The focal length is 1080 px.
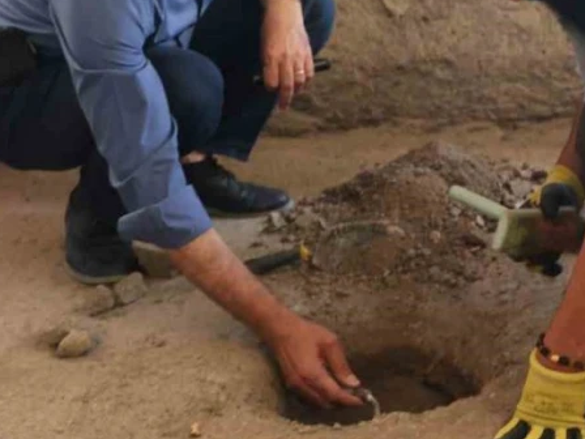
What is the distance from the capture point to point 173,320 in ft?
7.40

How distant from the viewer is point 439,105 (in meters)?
3.23

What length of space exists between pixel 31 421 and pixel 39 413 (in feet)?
0.09

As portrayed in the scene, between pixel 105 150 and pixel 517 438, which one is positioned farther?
pixel 105 150

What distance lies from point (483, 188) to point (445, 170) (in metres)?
0.11

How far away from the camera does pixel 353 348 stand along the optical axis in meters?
2.22

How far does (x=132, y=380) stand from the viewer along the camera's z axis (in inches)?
79.6

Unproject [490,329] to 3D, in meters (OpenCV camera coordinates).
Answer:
(0.39, 0.22, 2.10)

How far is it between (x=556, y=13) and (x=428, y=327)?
70 cm

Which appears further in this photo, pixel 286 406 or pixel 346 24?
pixel 346 24

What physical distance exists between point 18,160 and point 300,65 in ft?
2.18

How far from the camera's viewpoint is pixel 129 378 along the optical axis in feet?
6.67

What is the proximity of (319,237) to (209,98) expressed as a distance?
1.35ft

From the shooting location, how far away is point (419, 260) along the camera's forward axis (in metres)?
2.37

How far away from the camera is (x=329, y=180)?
2989 millimetres

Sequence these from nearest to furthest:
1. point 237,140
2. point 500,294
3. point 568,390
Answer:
1. point 568,390
2. point 500,294
3. point 237,140

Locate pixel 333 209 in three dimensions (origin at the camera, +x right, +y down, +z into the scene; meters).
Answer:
(0.10, -0.02, 2.65)

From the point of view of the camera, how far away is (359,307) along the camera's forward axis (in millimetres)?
2277

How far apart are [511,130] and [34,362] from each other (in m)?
1.66

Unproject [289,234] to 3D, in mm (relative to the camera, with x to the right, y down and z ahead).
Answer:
(-5, 35, 2617)

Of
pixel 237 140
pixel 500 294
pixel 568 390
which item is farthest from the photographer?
pixel 237 140

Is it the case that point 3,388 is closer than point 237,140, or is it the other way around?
point 3,388

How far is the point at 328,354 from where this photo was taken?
2.00 meters
